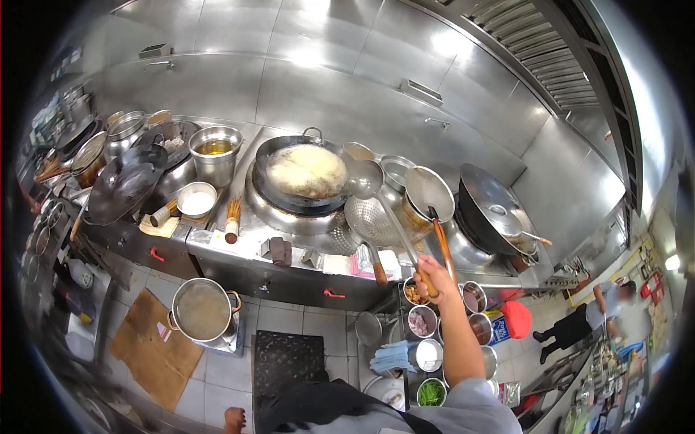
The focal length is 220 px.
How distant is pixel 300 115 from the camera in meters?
1.273

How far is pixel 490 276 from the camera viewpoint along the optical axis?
1201mm

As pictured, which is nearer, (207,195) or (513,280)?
(207,195)

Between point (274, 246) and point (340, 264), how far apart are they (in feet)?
0.830

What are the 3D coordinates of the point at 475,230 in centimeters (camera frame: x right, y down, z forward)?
(68.2, 4.9, 111.4)

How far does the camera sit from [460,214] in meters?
1.211

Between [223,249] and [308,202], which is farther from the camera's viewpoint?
[308,202]

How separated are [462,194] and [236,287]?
136.4 centimetres

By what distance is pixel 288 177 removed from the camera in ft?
2.804

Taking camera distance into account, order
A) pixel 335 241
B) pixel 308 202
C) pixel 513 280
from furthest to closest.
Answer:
pixel 513 280 > pixel 335 241 > pixel 308 202

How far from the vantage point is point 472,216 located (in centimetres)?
114.4

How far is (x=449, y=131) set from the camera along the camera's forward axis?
130.1 centimetres

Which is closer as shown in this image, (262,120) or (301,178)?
(301,178)

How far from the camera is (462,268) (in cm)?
117.1

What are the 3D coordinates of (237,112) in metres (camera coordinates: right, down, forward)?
(-0.751, -0.714, 1.175)

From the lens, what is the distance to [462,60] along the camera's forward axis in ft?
3.481

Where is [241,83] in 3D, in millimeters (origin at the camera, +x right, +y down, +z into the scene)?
(-664, -827, 1021)

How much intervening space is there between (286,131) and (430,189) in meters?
0.945

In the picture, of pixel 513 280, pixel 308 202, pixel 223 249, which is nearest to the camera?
pixel 223 249

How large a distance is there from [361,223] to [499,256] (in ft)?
3.185

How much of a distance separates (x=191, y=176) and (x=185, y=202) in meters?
0.280

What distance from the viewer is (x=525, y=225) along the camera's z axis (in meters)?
1.071

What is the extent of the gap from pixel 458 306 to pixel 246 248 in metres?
0.681
